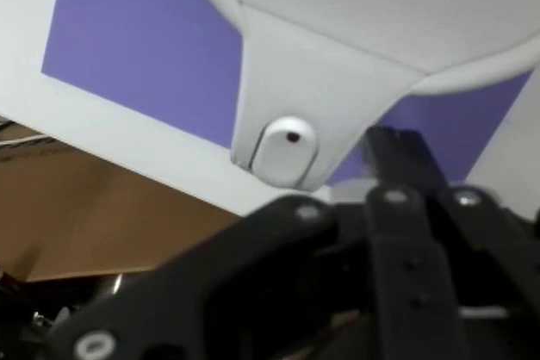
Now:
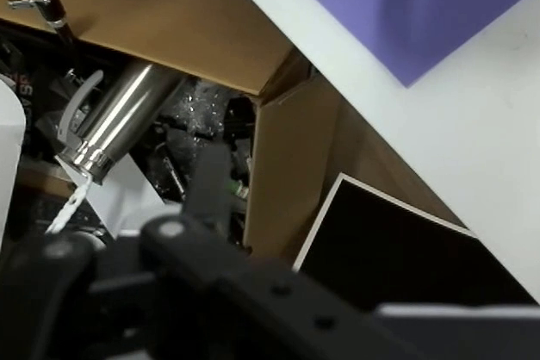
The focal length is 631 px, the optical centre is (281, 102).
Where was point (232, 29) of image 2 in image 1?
hidden
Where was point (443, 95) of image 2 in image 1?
hidden
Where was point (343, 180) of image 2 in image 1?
hidden
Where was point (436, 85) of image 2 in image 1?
hidden
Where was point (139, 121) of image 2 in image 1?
hidden
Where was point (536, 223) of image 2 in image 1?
out of view
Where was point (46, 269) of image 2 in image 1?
on the gripper
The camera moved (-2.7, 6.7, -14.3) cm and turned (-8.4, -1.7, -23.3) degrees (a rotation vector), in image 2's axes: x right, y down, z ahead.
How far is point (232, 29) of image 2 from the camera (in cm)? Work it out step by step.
Match in image 1: hidden, so can't triangulate
Estimated depth ≈ 100.5 cm
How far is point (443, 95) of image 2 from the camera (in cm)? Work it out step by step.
Match in image 1: hidden, so can't triangulate
Estimated depth ≈ 53.0 cm
